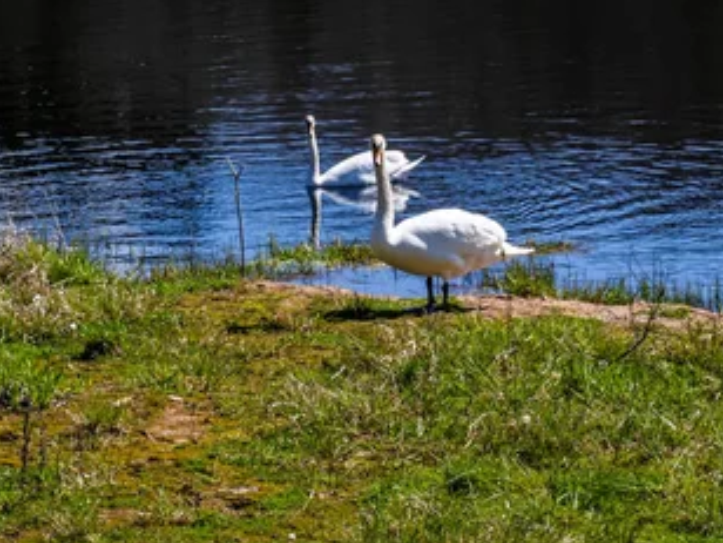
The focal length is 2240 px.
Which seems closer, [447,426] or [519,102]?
[447,426]

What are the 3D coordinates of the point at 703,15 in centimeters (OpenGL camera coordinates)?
(610, 457, -3964)

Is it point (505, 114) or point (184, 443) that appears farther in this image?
point (505, 114)

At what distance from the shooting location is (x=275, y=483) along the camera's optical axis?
491 inches

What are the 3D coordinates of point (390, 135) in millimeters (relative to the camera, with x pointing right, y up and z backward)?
(407, 1893, -31080)

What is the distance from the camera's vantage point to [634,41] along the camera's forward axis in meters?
37.4

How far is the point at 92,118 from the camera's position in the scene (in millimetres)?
33216

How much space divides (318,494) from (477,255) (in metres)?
4.94

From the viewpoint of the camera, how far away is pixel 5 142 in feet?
105

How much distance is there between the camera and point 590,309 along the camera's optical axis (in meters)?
16.7

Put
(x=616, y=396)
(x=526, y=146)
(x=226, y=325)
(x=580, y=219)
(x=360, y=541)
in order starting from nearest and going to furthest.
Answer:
1. (x=360, y=541)
2. (x=616, y=396)
3. (x=226, y=325)
4. (x=580, y=219)
5. (x=526, y=146)

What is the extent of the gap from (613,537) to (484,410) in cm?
211

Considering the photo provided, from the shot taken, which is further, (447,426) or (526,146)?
(526,146)

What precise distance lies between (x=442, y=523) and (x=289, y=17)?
30462 mm

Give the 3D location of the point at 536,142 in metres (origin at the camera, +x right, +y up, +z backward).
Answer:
(2.31, 1.70, -29.43)

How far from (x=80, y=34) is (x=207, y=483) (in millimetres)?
29797

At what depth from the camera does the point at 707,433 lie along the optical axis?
42.0 feet

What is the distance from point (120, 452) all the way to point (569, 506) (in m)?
2.81

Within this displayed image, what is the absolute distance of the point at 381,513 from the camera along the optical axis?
38.4ft

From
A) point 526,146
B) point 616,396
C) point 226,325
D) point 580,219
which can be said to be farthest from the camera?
point 526,146

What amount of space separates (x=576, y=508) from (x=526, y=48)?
25785 mm

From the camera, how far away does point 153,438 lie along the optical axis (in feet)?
43.7

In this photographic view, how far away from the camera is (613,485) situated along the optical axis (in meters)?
12.0
